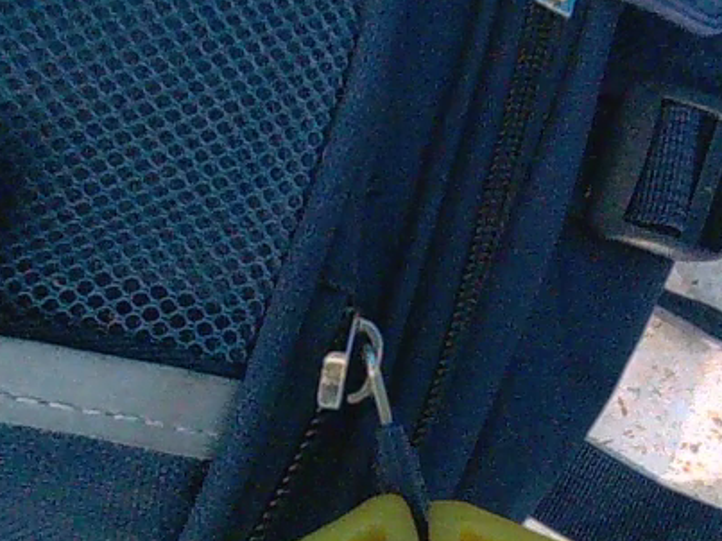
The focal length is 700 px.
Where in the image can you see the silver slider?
(350,360)

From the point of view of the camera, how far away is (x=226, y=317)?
9.1 centimetres

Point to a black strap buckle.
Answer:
[687, 171]

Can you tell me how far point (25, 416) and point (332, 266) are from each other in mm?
42

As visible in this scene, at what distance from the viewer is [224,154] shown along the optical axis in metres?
0.092

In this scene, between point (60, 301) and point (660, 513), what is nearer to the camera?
point (60, 301)

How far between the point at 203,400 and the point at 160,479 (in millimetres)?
11

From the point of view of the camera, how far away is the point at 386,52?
0.318 ft

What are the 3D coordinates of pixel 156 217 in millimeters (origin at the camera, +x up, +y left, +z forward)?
(7, 26, 92)

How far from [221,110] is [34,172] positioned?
2.4 centimetres

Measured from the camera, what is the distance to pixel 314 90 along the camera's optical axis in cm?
9.5

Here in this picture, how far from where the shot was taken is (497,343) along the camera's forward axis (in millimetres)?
114

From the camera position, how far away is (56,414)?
0.087 meters

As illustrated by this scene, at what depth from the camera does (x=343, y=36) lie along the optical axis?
9.5 cm

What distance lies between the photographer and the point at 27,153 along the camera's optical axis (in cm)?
9.2

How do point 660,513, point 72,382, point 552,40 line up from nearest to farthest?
point 72,382 → point 552,40 → point 660,513

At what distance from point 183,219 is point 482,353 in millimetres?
52

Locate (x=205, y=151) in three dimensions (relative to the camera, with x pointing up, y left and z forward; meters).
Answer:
(0.015, 0.020, 0.093)

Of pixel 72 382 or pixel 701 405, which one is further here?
pixel 701 405
